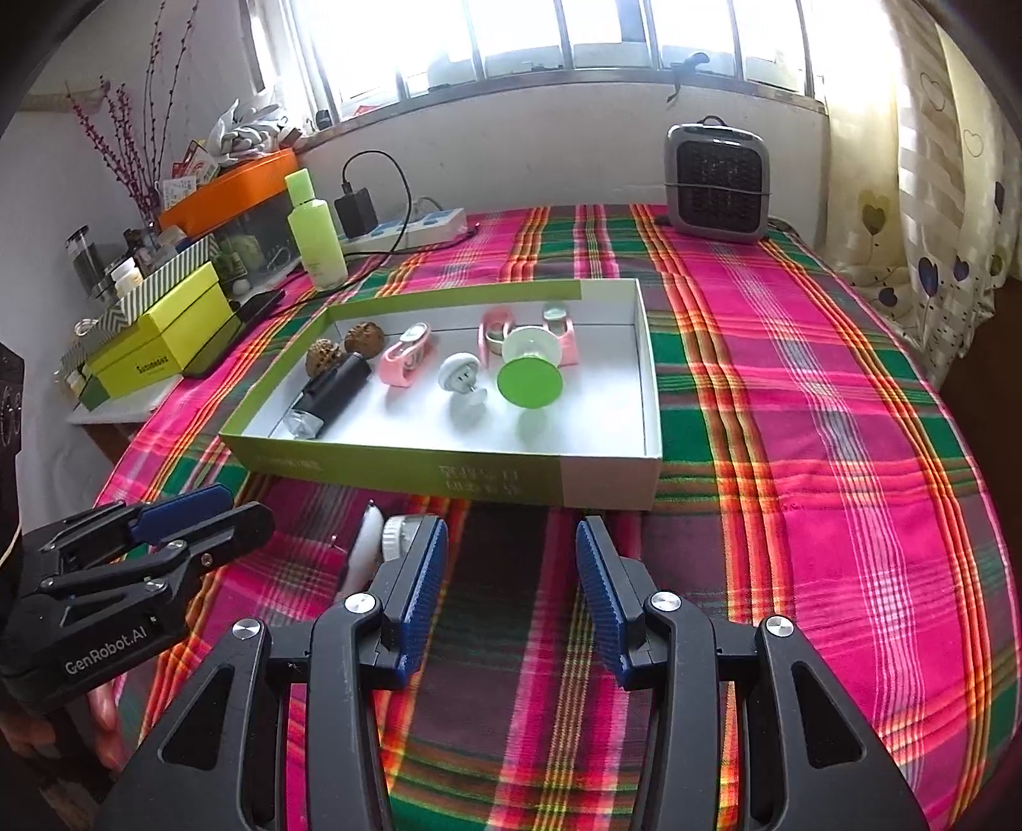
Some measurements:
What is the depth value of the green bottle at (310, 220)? approximately 0.363 m
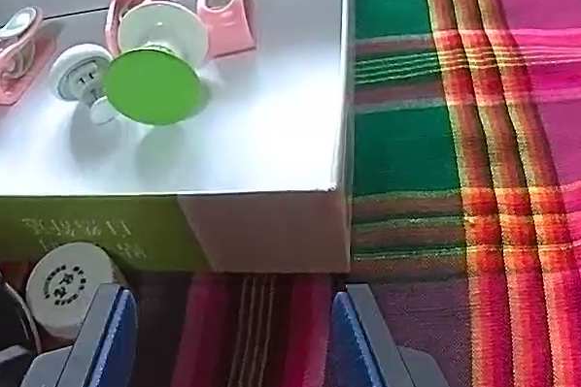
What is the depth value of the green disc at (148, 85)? approximately 0.200 m
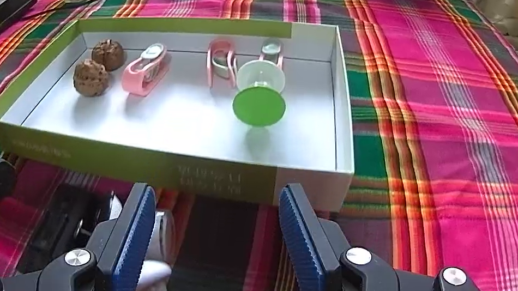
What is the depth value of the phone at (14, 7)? approximately 0.423 m
